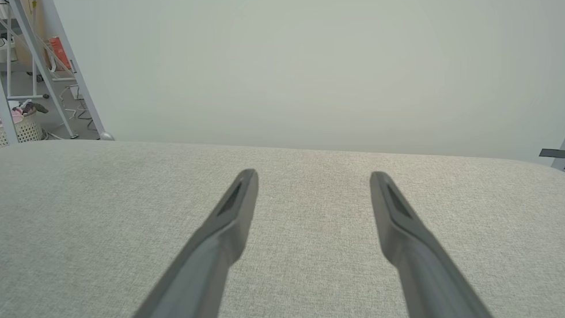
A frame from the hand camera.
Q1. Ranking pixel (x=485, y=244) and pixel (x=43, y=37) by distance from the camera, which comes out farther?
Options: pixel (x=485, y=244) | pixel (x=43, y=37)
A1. pixel (x=43, y=37)

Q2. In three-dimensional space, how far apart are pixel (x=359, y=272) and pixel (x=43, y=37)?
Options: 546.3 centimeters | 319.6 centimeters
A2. 319.6 centimeters

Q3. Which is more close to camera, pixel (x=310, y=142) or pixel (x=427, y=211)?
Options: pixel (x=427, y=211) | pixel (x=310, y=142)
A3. pixel (x=427, y=211)

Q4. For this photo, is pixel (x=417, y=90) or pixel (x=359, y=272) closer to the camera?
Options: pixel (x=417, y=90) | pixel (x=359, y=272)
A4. pixel (x=359, y=272)

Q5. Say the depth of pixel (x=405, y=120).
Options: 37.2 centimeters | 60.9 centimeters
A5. 60.9 centimeters

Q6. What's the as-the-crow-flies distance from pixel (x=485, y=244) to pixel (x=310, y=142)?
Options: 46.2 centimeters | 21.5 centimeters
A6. 46.2 centimeters

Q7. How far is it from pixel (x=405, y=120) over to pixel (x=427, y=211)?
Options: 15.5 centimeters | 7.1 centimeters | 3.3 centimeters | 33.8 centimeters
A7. 33.8 centimeters

